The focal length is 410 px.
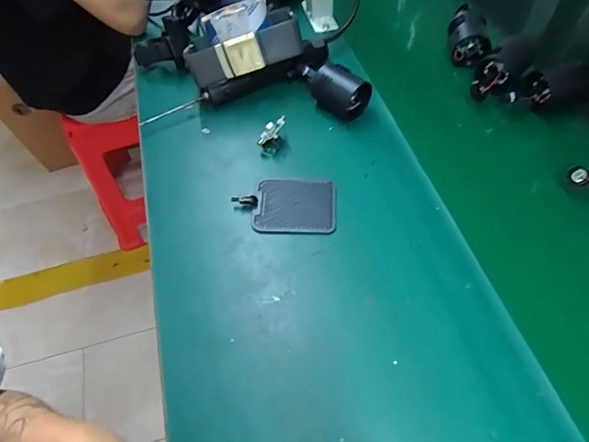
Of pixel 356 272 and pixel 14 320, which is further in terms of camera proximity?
pixel 14 320

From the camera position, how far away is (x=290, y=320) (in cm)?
41.7

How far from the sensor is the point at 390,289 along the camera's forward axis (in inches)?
17.06

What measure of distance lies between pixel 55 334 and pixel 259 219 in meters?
1.05

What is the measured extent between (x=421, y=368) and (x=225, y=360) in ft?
0.61

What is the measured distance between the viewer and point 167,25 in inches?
23.74

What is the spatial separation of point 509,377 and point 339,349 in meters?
0.16

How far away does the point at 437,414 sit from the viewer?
0.38 meters

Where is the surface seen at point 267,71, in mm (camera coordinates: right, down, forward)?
(-39, -214, 585)

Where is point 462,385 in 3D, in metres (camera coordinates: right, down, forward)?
(0.156, 0.152, 0.379)

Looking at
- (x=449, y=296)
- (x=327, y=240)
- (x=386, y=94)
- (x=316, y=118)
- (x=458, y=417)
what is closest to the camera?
(x=458, y=417)

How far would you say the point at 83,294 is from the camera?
130.6 cm

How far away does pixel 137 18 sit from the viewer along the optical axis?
2.268 ft

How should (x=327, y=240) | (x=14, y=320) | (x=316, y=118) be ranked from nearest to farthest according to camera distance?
(x=327, y=240) → (x=316, y=118) → (x=14, y=320)

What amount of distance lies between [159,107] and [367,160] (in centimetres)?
30.3

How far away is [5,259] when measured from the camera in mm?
1475

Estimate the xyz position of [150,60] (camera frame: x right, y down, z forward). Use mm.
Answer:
(-226, -253, 643)

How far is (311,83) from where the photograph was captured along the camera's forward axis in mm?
595

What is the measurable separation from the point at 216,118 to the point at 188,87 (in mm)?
67

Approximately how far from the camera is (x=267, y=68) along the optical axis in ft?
1.90

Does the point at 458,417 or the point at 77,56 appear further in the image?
the point at 77,56

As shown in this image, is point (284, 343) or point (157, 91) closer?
point (284, 343)

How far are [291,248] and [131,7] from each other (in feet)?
1.63
